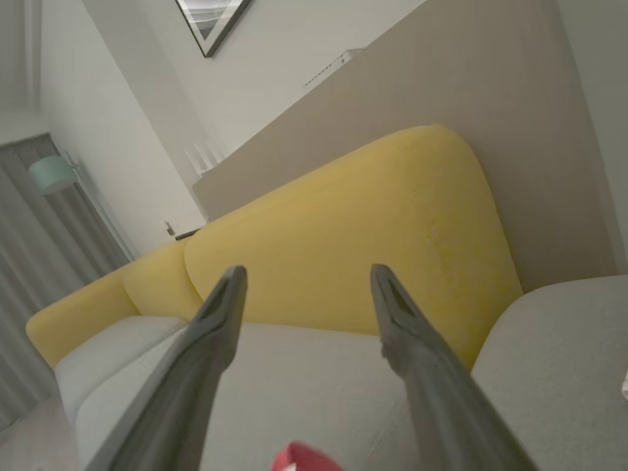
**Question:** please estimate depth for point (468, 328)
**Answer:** approximately 23.2 inches

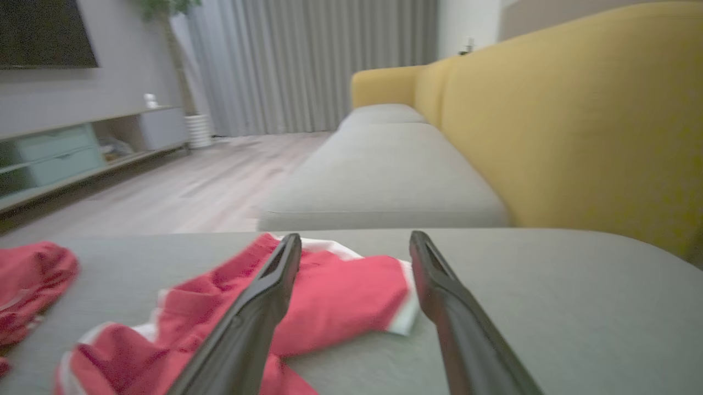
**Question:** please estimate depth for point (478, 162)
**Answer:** approximately 33.3 inches

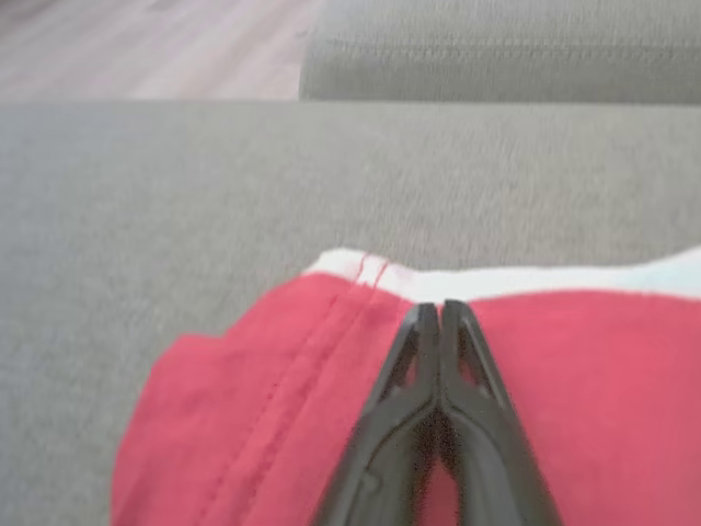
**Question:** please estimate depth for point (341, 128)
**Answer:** approximately 10.0 inches

